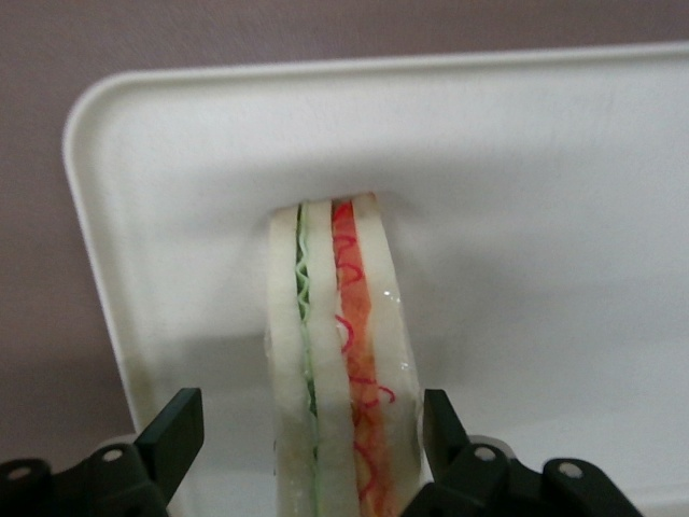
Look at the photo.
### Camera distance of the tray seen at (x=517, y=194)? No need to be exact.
8 in

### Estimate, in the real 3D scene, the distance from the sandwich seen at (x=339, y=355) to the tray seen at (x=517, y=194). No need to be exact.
5 in

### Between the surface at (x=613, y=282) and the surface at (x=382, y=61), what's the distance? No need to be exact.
6 in

